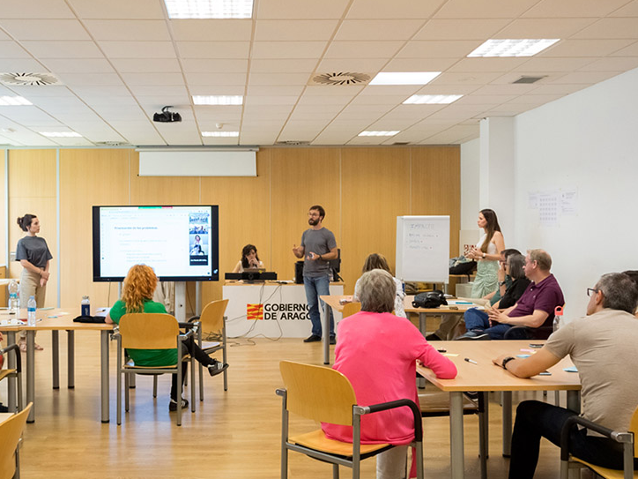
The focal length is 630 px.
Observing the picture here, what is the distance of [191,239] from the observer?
28.1 ft

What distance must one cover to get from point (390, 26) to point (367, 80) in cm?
178

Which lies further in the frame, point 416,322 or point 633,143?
point 416,322

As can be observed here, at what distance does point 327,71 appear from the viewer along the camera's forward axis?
236 inches

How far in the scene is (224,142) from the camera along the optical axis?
10.9 metres

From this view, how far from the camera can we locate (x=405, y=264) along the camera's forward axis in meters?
9.89

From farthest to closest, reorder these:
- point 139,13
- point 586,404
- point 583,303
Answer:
point 583,303
point 139,13
point 586,404

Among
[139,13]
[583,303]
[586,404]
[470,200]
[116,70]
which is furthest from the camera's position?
[470,200]

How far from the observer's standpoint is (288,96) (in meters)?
7.10

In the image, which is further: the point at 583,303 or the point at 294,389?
the point at 583,303

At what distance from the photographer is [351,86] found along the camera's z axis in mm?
6663

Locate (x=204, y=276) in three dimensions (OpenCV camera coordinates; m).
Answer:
(-1.58, 0.51, 8.61)

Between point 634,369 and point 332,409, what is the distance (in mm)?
1309

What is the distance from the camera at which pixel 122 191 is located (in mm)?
11212

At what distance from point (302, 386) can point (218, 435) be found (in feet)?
5.96

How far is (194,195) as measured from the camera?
11.4m

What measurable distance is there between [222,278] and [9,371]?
717 centimetres

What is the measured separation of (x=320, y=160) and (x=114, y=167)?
379cm

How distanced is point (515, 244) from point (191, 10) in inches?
234

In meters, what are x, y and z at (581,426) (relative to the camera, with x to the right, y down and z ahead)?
(1.15, 0.82, 3.05)

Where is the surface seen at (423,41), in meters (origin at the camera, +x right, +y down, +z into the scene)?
(0.82, -1.57, 5.06)

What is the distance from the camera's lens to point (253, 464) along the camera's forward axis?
4.09m
